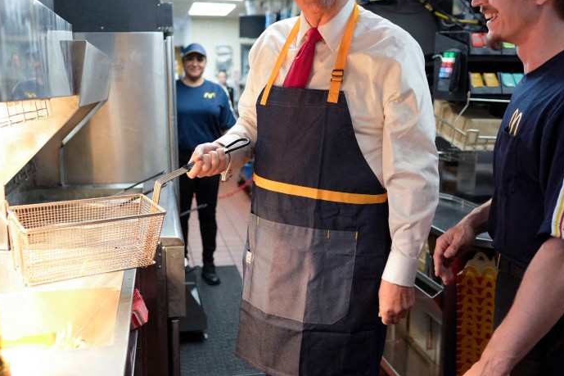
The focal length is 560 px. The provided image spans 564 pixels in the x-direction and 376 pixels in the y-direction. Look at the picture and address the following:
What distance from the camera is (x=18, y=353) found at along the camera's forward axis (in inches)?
46.4

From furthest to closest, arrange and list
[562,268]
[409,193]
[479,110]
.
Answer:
[479,110] > [409,193] > [562,268]

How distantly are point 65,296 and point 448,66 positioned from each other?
2010 mm

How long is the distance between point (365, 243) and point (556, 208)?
1.80 feet

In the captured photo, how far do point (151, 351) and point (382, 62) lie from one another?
136 centimetres

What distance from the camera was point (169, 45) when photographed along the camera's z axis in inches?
131

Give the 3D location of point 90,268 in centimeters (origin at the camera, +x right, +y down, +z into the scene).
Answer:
(-50, 21, 149)

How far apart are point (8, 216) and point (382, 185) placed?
103 cm

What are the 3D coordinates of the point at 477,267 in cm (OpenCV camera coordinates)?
(76, 31, 220)

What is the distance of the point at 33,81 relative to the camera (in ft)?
2.98

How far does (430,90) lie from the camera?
2.98 metres

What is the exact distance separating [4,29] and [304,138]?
3.25 ft

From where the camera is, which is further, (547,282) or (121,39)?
(121,39)

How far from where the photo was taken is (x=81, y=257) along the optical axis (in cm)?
147

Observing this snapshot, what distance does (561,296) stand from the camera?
1.20 meters

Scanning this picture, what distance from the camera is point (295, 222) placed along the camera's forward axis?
64.3 inches

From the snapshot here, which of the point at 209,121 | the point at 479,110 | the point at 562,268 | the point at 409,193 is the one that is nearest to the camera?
the point at 562,268

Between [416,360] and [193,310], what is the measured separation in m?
1.49

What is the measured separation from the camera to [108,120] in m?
3.00

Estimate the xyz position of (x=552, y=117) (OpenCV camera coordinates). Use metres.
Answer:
(0.60, -0.16, 1.25)

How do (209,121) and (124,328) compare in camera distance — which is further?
(209,121)

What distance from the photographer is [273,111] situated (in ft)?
5.56

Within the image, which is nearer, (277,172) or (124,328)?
(124,328)
